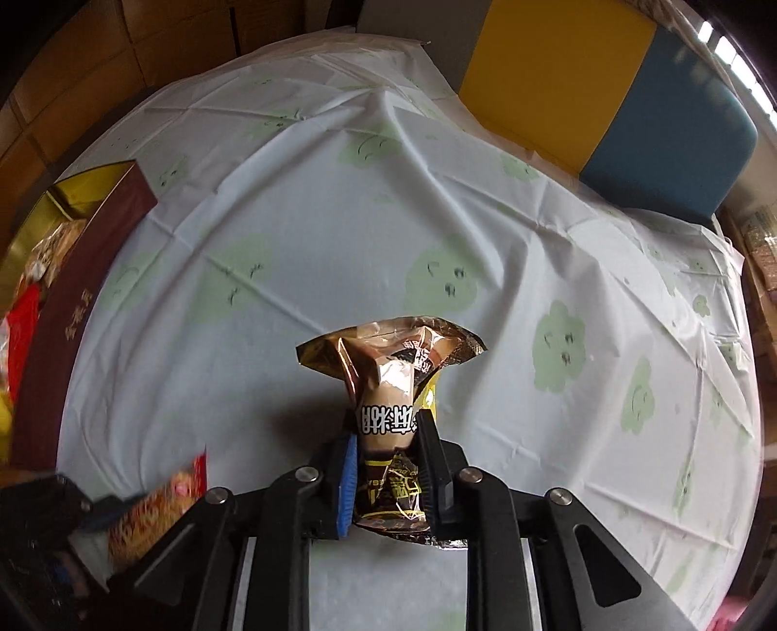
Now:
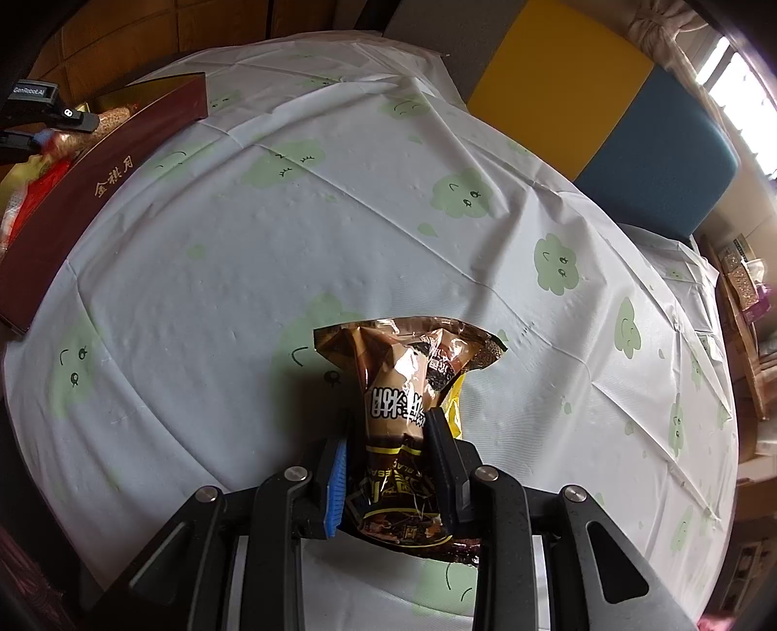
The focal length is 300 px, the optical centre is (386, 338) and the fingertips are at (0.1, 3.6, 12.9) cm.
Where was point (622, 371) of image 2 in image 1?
[627, 455]
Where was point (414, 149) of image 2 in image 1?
[383, 215]
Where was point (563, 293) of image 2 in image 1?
[564, 389]
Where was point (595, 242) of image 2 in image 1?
[609, 295]
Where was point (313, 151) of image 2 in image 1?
[261, 255]
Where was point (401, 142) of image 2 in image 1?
[366, 208]
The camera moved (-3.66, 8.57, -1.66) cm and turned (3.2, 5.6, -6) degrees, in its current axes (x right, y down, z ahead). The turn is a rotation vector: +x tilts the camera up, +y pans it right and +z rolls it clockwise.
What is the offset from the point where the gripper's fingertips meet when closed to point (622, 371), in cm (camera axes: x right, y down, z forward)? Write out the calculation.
Same point in image 1: (627, 455)
Lens distortion: too large to triangulate
Depth ≈ 18.1 cm
Right of the camera ≈ 18.7 cm
Down from the camera ≈ 2.5 cm
Offset = (right, down, depth) − fingertips = (18.7, 2.5, 18.1) − (0.1, 3.6, 12.9) = (18.6, -1.1, 5.2) cm
Would the fingertips close on that exact spot? no
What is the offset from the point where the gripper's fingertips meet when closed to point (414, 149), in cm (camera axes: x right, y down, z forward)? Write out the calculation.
Same point in image 1: (383, 215)
Lens distortion: too large to triangulate
Depth ≈ 21.5 cm
Right of the camera ≈ 2.3 cm
Down from the camera ≈ -16.0 cm
Offset = (right, down, depth) − fingertips = (2.3, -16.0, 21.5) − (0.1, 3.6, 12.9) = (2.2, -19.6, 8.6) cm
Would the fingertips close on that exact spot? no
